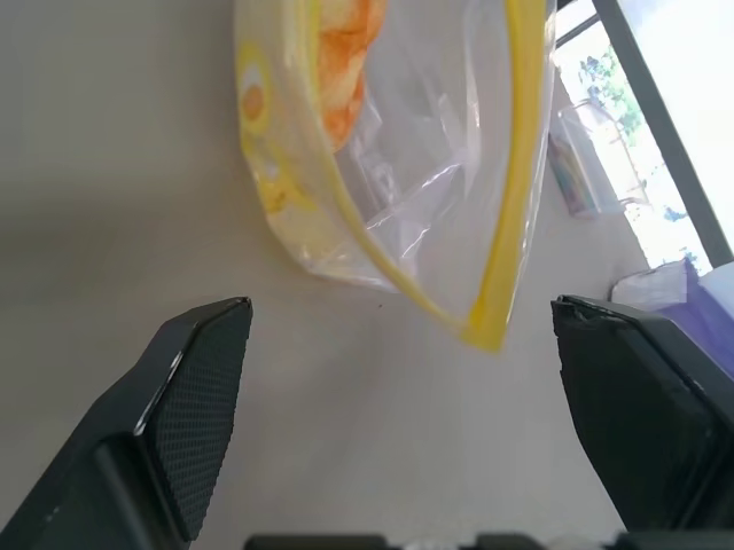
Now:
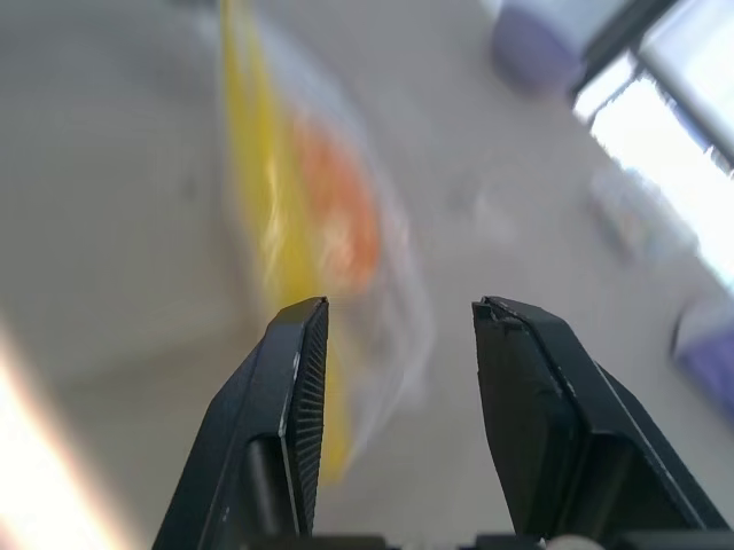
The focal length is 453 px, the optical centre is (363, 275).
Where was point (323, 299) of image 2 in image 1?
on the gripper
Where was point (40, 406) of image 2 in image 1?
out of view
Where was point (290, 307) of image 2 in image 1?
on the gripper
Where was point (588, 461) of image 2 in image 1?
on the gripper
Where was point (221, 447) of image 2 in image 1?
on the gripper
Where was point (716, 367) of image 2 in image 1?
hidden
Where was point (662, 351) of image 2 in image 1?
hidden
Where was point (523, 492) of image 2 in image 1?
on the gripper
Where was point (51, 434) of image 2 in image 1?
out of view
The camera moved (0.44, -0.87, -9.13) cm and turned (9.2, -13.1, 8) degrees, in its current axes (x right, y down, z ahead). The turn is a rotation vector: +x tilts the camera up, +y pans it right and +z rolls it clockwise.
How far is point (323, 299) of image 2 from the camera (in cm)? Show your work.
In image 1: it moves with the camera, so can't triangulate
Estimated depth ≈ 9.5 cm
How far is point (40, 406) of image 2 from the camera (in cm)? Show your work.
In image 1: out of view, so can't triangulate
Estimated depth ≈ 15.0 cm
